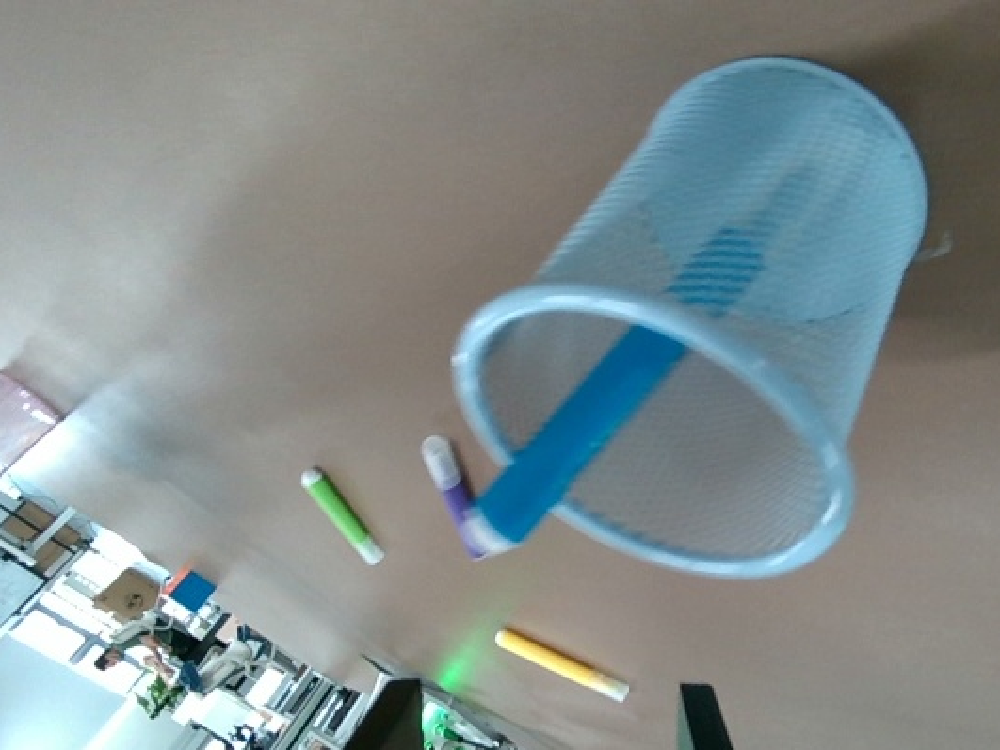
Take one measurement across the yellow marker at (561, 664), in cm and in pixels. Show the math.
Physical size ≈ 13.2 cm
Edge pixels: (496, 634), (626, 694)
Size in the image = √((626 - 496)² + (694 - 634)²) = 143 px
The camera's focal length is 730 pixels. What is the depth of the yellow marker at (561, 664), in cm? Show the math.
Distance = focal length · physical size / size in the image = 730 · 13.2 / 143 = 67.4 cm
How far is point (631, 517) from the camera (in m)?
0.202
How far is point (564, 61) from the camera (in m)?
0.204
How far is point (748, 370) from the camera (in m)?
0.125
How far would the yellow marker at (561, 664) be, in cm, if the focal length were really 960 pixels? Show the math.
Distance = focal length · physical size / size in the image = 960 · 13.2 / 143 = 88.6 cm
